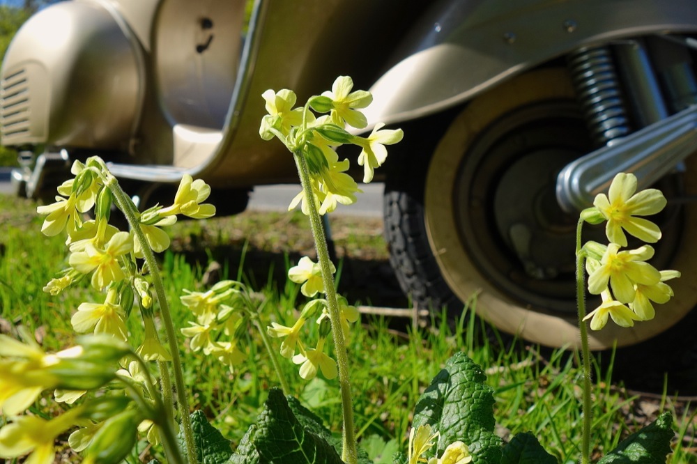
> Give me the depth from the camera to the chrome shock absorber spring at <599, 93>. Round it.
Somewhere near 1.04 m.
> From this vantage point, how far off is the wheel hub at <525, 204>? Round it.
I'd estimate 1.17 m.
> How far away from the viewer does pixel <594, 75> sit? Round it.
About 1.04 m.
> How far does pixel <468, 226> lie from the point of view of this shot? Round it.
1.15 m or so.
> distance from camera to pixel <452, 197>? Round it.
Roughly 1.14 m from the viewpoint.
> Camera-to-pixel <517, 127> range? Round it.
About 1.16 m.
